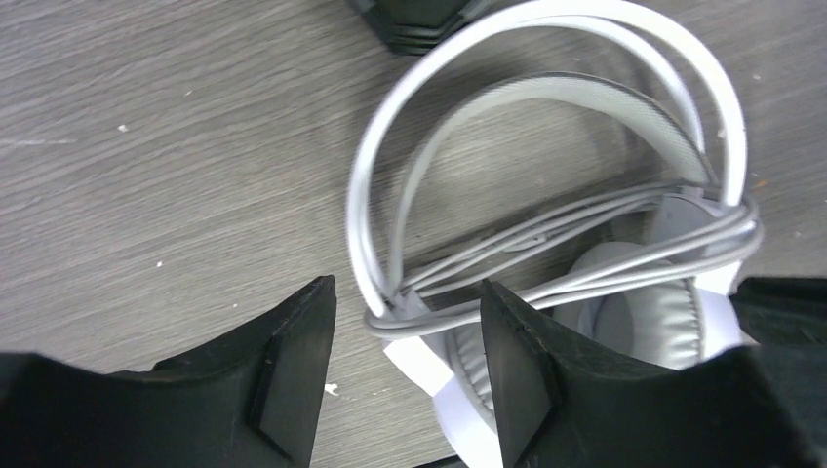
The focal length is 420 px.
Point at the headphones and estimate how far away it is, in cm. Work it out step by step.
Location: (639, 296)
Edge pixels: (368, 305), (741, 114)
Span in the image = √((741 − 368)² + (305 − 114)²) = 419 px
Actual span ≈ 16.6 cm
Distance = focal length × actual span / span in the image = 420 × 16.6 / 419 = 16.6 cm
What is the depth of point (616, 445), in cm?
5.5
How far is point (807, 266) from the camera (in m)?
0.27
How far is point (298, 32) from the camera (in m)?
0.19
